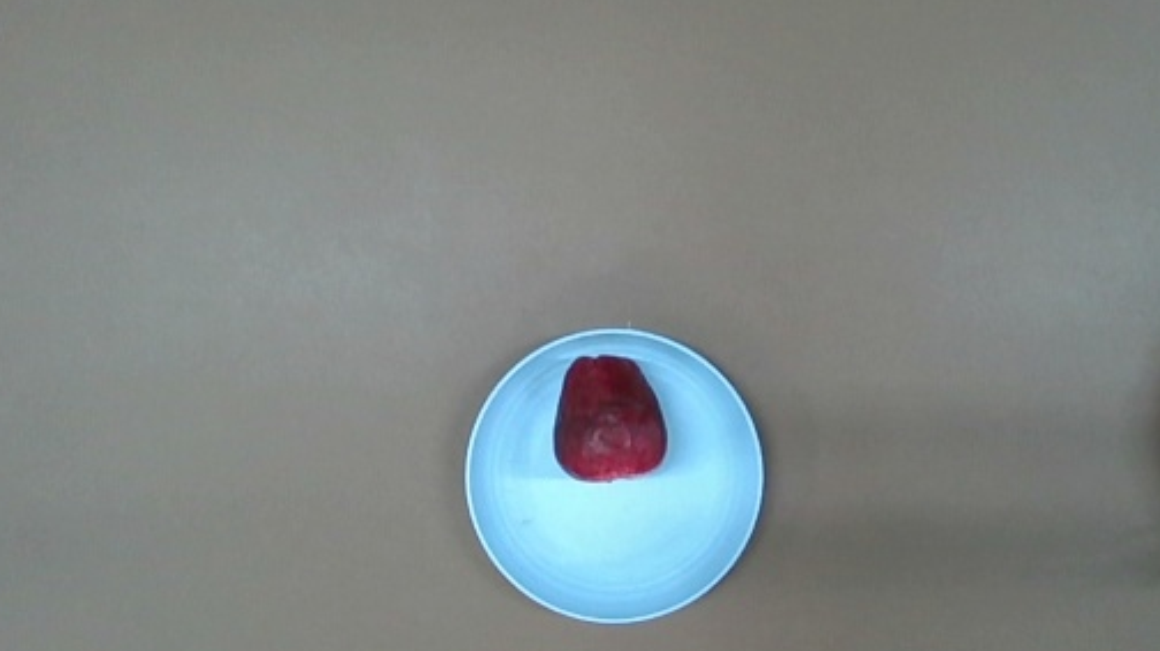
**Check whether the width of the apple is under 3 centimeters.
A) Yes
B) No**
B

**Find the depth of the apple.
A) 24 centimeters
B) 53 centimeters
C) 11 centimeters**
B

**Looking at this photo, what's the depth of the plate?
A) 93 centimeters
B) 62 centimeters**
B

